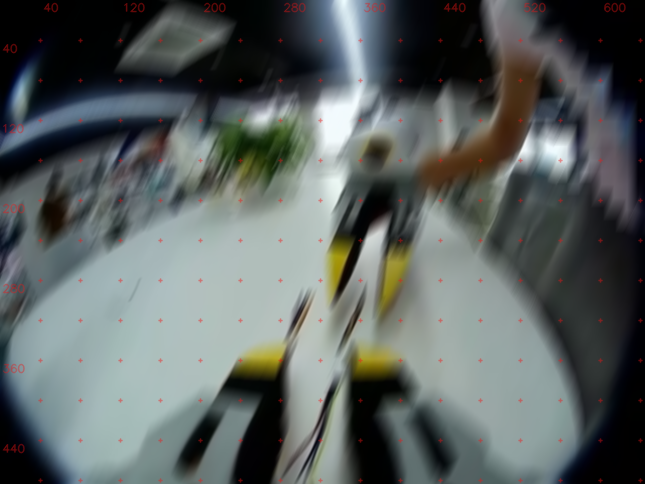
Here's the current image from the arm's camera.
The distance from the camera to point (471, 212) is 2.99 m.
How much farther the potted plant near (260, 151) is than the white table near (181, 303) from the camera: 0.39 m.
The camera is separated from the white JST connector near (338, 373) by 0.15 m.
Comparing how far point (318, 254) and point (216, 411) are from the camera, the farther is point (318, 254).
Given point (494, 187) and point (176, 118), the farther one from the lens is point (176, 118).
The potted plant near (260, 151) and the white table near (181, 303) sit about 0.56 m from each other.
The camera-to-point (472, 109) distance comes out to 3.10 m.
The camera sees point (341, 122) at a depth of 4.58 m.
